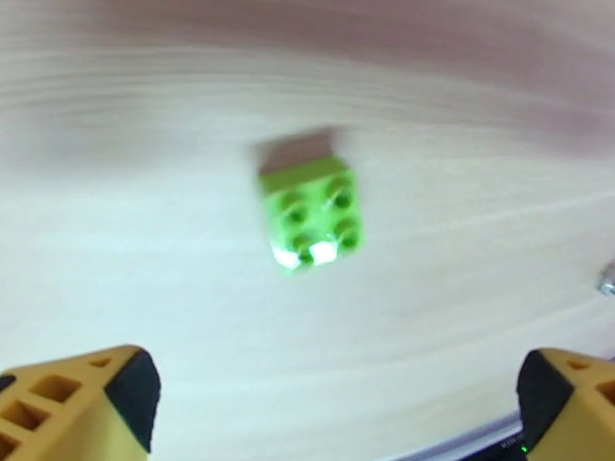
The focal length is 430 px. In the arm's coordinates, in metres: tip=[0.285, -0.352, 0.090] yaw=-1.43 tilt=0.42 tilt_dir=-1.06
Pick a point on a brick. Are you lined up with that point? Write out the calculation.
Brick: at (311, 212)
Going straight down, the gripper lands at: (258, 233)
Offset right in the picture: about 0.014 m
Offset up in the picture: about 0.015 m
Picture right, in the arm's axes = (cos(yaw), sin(yaw)) = (cos(-1.43), sin(-1.43)) = (0.140, -0.990)
Picture up, in the arm's axes = (-sin(yaw), cos(yaw)) = (0.990, 0.140)
Move = offset right * picture right + offset up * picture up = 0.014 * (0.140, -0.990) + 0.015 * (0.990, 0.140) = (0.017, -0.012) m
Goal = tip + move = (0.285, -0.352) + (0.017, -0.012) = (0.302, -0.364) m
Distance to move = sqrt(0.017^2 + (-0.012)^2) = 0.021 m
Lined up (within 0.02 m)? 0.021 >= 0.02, so no
